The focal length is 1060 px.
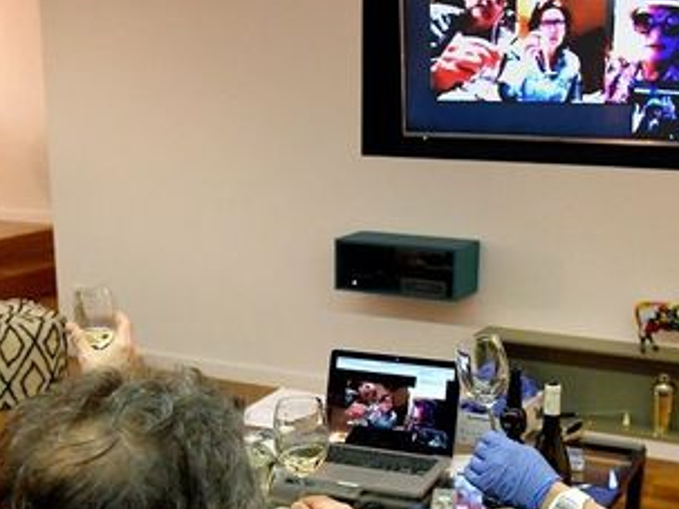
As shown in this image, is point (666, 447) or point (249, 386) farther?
point (249, 386)

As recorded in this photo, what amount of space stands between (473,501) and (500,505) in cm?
13

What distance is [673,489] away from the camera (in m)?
3.52

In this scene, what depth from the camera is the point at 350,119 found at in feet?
14.1

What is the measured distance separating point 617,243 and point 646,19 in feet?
2.63

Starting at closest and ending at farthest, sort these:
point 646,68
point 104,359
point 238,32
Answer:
point 104,359 < point 646,68 < point 238,32

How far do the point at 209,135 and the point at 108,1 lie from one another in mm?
751

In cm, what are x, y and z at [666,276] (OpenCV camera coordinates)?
(120, 8, 383)

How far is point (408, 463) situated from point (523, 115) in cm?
196

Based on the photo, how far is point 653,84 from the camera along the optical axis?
3745 mm

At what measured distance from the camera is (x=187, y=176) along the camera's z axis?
467 centimetres

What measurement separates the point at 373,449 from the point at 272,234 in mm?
2158

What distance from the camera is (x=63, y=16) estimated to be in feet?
15.8

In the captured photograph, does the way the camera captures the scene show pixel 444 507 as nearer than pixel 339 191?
Yes

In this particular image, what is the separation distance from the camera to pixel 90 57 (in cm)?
480

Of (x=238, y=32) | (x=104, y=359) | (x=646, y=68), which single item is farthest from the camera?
(x=238, y=32)

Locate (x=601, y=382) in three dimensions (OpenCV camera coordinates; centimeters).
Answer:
(98, 48, 392)

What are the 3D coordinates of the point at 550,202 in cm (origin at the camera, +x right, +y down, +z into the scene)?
(80, -19, 399)

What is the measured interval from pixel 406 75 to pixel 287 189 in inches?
28.0

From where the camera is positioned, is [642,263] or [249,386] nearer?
[642,263]

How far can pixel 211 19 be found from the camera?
14.7 feet

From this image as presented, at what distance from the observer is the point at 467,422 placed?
257 cm

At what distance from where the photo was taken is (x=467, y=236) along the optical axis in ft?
13.6
